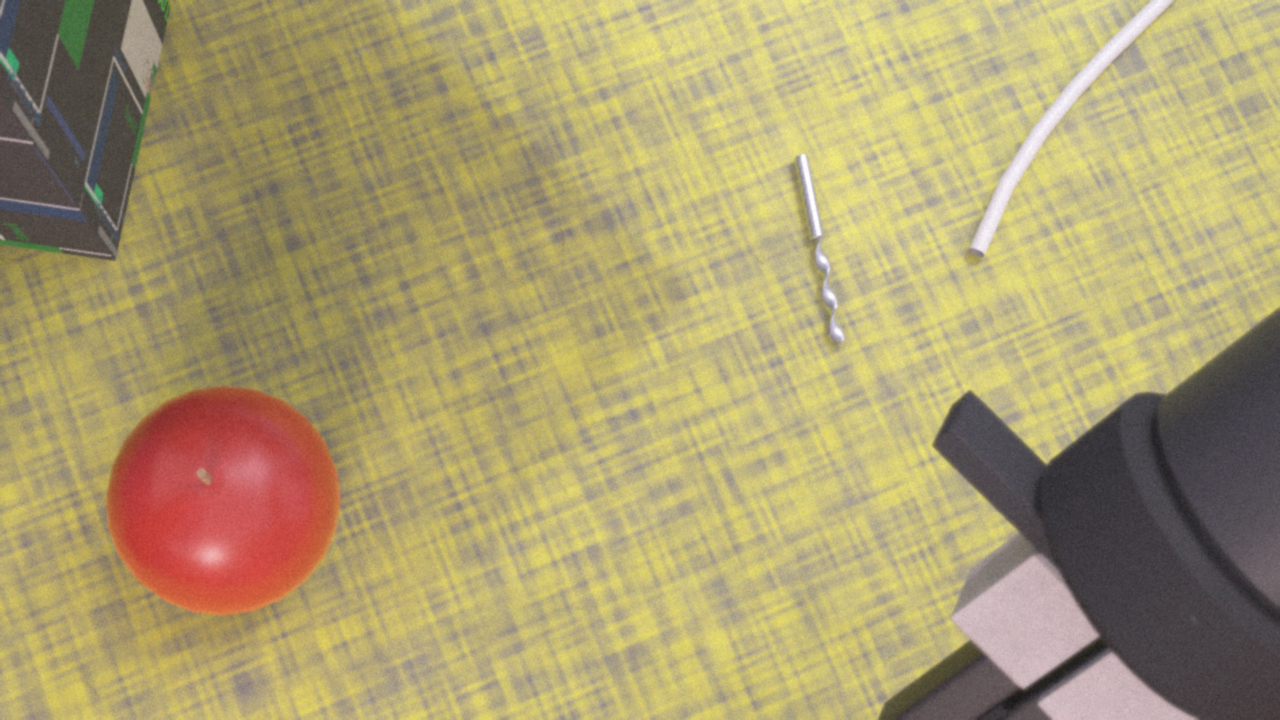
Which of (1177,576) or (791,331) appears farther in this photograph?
(791,331)

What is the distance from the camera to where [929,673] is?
0.378m

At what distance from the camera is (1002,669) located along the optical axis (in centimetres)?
35.6

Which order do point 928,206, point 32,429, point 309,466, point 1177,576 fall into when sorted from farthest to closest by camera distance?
point 928,206
point 32,429
point 309,466
point 1177,576

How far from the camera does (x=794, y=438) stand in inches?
21.89

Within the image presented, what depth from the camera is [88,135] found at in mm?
505

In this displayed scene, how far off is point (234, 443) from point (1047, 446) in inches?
10.01

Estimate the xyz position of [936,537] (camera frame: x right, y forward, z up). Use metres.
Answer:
(0.093, 0.551, -0.056)

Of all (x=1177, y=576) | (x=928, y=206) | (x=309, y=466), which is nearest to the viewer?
(x=1177, y=576)

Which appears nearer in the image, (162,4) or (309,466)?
(309,466)

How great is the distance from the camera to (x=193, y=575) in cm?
48.1

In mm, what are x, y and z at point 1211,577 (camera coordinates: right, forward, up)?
(100, 309, -38)

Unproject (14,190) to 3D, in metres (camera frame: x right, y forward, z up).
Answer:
(-0.177, 0.497, 0.048)

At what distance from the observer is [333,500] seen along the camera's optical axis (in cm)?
50.3

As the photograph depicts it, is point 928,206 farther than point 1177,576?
Yes

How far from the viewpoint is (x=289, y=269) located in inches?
21.96

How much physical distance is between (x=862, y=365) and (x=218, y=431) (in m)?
0.205

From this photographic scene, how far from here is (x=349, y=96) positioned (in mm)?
574

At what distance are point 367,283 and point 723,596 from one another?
0.491 ft

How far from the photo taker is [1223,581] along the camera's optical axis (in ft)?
1.013

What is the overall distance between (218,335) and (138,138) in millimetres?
69

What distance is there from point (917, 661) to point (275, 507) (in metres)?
0.202

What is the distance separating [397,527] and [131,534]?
0.087 metres
